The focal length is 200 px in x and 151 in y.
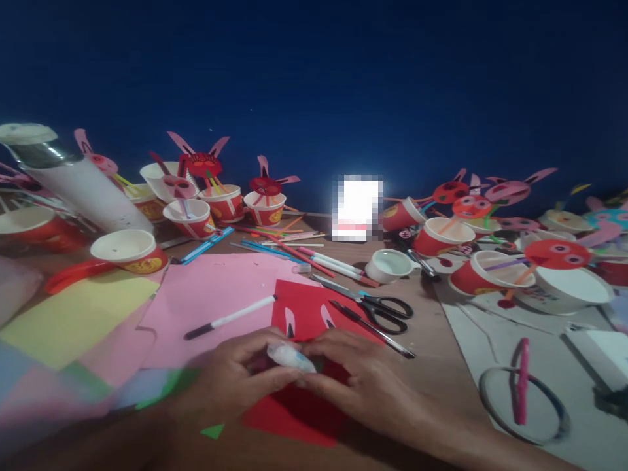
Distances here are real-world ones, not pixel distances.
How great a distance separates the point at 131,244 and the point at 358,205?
42.6 cm

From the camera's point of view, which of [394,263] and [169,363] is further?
[394,263]

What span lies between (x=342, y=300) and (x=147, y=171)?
1.408 feet

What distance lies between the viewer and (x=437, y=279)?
374 millimetres

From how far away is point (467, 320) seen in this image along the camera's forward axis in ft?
1.07

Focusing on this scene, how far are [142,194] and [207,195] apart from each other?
0.376ft

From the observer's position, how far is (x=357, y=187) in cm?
45.9

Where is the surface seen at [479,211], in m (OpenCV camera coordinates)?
(0.280, -0.053, 0.364)

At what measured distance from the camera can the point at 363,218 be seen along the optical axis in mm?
450

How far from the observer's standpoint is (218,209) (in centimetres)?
39.8

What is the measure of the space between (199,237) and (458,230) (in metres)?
0.48

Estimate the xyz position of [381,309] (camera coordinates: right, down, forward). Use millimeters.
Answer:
(102, 150, 320)

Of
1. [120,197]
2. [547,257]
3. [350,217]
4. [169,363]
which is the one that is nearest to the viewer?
[169,363]

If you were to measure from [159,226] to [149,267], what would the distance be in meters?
0.15

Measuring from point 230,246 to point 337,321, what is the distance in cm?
25.7

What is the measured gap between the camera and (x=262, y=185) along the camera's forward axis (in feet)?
1.11

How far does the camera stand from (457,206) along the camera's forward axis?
378 millimetres

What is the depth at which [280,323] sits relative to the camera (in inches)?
11.51

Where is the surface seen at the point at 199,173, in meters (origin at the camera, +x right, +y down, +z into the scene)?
(-0.206, -0.148, 0.355)

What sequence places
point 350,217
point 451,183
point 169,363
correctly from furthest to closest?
point 350,217 > point 451,183 > point 169,363

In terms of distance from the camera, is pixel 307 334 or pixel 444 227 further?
pixel 444 227

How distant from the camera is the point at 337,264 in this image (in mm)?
372

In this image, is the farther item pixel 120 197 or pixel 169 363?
pixel 120 197
